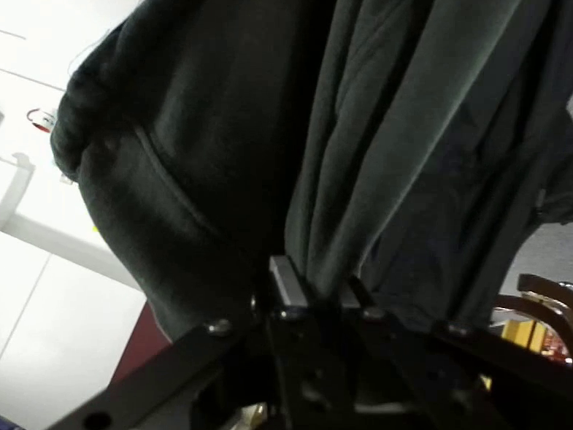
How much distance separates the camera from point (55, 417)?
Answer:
~198.1 centimeters
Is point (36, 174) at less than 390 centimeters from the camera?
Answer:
Yep
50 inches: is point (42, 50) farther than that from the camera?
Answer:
Yep
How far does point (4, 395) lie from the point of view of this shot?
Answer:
~201.1 centimeters
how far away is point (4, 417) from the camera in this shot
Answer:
~199.0 centimeters
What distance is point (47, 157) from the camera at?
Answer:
~267.4 centimeters
